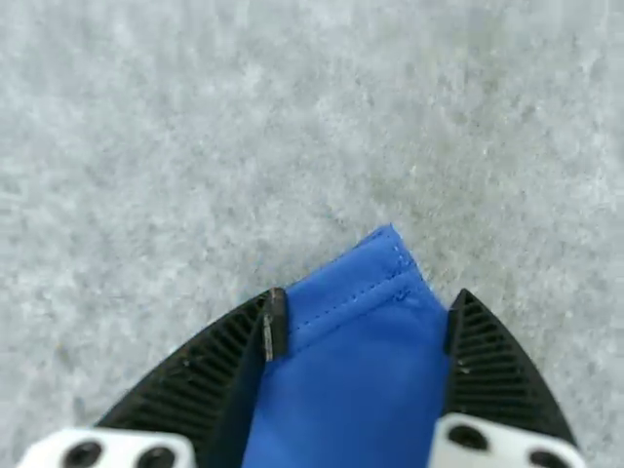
Operator: does the point at (465, 99) sit further than 0.2 m away from the lens
1. No 2. Yes
Robot: 1.
Operator: Report the depth value at the point at (74, 45).
1. 0.21 m 2. 0.11 m 3. 0.03 m 4. 0.06 m
Robot: 2.
Operator: what is distance of the point at (306, 210) to the camera
1. 0.07 m 2. 0.12 m
Robot: 2.
Operator: Which has the larger depth value, the point at (548, 349) or the point at (30, 15)?
1. the point at (548, 349) 2. the point at (30, 15)
Robot: 1.
